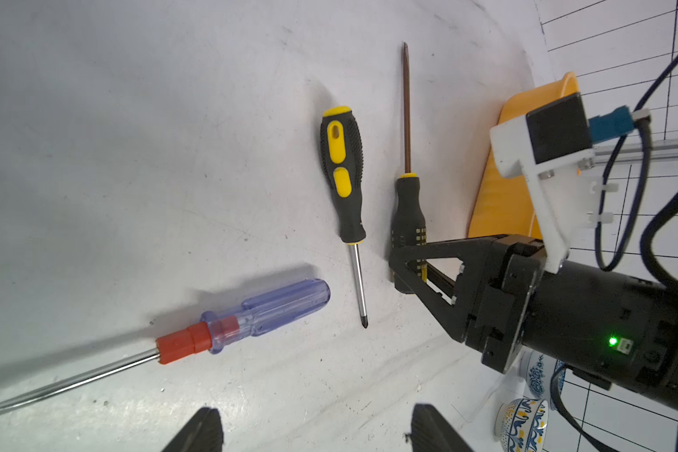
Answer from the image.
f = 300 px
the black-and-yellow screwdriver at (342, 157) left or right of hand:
right
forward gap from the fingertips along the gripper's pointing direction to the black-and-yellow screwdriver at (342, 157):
0.122 metres
